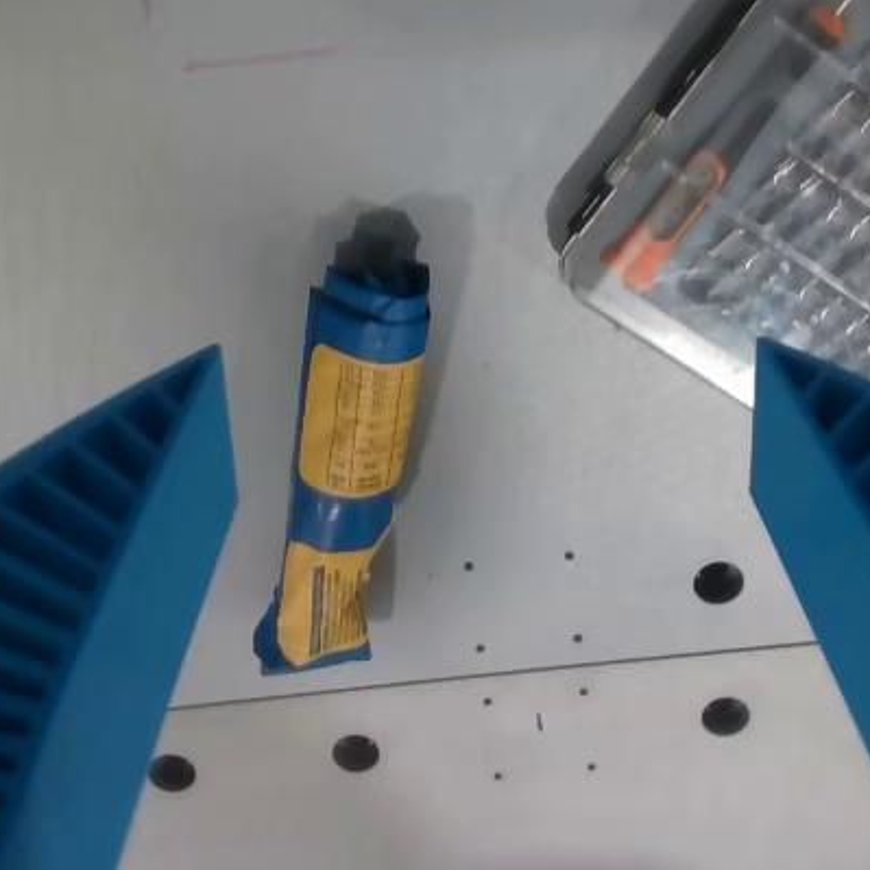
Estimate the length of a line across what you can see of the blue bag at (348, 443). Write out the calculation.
Physical size ≈ 15.8 cm
Endpoints: (313, 667), (386, 212)
Apparent size = √((386 − 313)² + (667 − 212)²) = 461 px
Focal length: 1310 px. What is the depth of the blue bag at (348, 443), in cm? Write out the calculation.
Distance from the camera = focal length × physical size / apparent size = 1310 × 15.8 / 461 = 44.9 cm
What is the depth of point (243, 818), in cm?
52.0
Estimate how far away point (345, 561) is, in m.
0.43
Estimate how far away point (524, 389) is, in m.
0.44
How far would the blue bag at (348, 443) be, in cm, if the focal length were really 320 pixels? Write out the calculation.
Distance from the camera = focal length × physical size / apparent size = 320 × 15.8 / 461 = 11.0 cm
